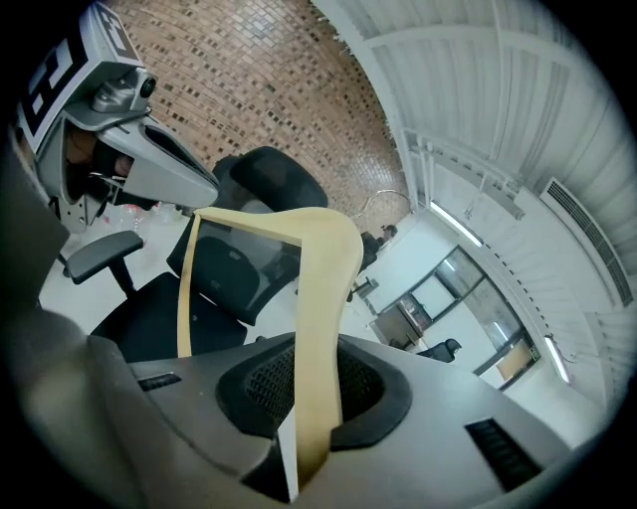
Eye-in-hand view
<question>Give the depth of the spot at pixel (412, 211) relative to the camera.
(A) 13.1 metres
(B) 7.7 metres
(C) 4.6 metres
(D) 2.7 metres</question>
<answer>C</answer>
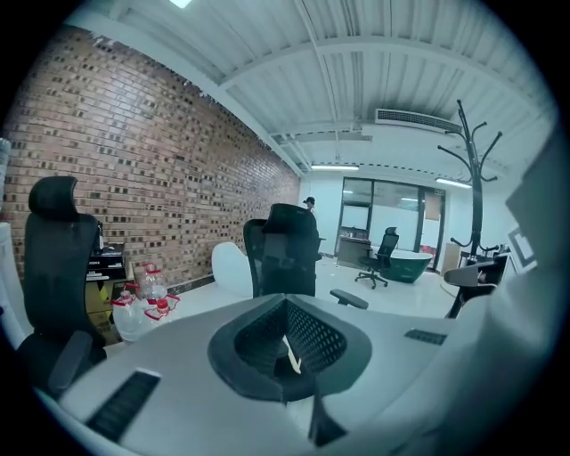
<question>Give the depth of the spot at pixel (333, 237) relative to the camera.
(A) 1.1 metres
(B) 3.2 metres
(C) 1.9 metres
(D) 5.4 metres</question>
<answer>D</answer>
